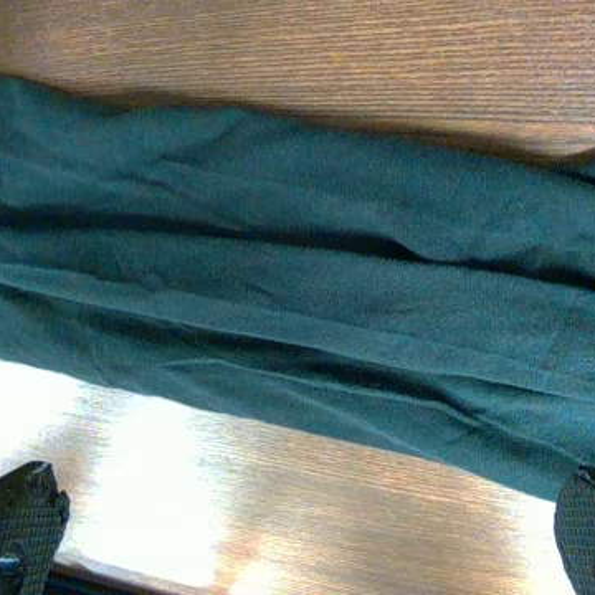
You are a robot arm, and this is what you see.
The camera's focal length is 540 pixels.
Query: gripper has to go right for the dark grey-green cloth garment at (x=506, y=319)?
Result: yes
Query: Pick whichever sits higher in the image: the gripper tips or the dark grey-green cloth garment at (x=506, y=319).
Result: the dark grey-green cloth garment at (x=506, y=319)
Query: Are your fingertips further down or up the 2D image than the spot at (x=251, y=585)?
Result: up
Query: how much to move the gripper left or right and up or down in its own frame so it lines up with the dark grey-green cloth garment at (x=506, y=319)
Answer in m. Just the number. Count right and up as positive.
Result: [0.092, -0.044]
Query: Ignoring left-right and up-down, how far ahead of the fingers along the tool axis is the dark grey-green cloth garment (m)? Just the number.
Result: 0.153
